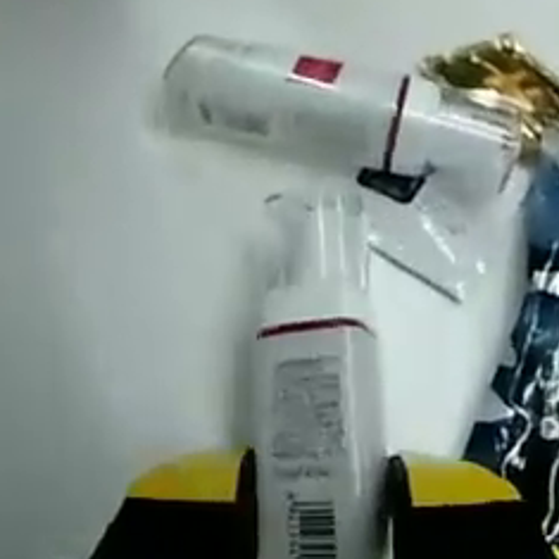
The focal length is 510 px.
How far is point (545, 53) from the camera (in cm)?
23.0
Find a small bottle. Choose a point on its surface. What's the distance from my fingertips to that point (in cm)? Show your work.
Where the fingertips would meet: pixel (368, 440), depth ≈ 12.8 cm
Small bottle: pixel (322, 457), depth ≈ 10.5 cm
Forward = object depth - fingertip depth = 10.5 - 12.8 = -2.3 cm
Right of the fingertips ≈ -1.2 cm
Down from the fingertips ≈ -0.6 cm
Distance = sqrt(forward^2 + right^2 + down^2) = sqrt((-2.3)^2 + (-1.2)^2 + (-0.6)^2) = 2.7 cm
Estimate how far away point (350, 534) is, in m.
0.095
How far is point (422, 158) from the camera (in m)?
0.164
